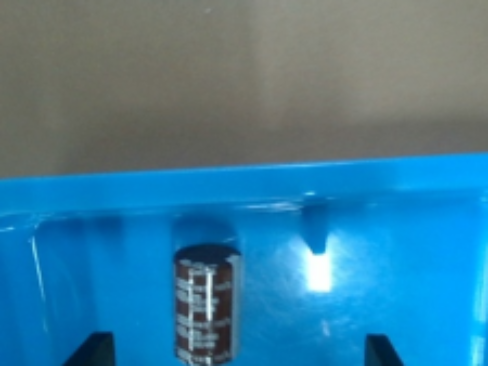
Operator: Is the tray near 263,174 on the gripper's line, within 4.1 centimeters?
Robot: No.
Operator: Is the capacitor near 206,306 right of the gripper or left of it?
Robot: Left.
